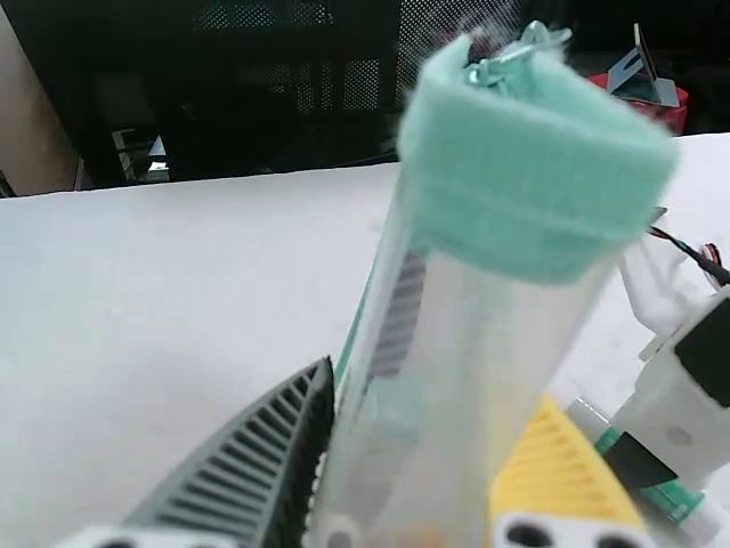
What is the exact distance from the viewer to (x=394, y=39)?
1.862ft

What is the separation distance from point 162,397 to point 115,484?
0.053 m

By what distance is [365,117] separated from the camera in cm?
63.1

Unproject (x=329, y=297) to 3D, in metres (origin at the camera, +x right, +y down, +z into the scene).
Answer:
(-0.026, 0.015, 0.366)

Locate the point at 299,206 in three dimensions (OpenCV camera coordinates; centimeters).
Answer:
(-5.8, -6.2, 45.7)

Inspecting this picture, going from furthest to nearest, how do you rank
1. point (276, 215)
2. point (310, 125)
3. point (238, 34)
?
point (310, 125), point (238, 34), point (276, 215)

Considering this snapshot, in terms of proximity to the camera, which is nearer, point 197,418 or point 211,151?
point 197,418

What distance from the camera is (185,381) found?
12.07 inches

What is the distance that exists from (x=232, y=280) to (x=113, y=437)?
136 millimetres

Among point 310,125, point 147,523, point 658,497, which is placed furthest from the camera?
point 310,125

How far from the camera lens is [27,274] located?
0.377 m

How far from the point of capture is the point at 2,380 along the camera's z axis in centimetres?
30.4

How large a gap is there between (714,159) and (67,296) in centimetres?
62.1

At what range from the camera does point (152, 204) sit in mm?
452

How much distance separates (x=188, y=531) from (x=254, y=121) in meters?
0.585

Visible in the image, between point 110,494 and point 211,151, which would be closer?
point 110,494

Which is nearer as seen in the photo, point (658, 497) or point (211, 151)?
point (658, 497)

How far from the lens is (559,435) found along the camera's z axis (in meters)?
0.101

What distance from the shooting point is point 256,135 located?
62.2cm

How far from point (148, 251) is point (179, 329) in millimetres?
94

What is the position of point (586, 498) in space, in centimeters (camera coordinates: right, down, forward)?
(3.7, 3.7, 8.6)

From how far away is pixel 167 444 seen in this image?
0.274 m

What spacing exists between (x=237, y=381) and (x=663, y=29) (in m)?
1.779
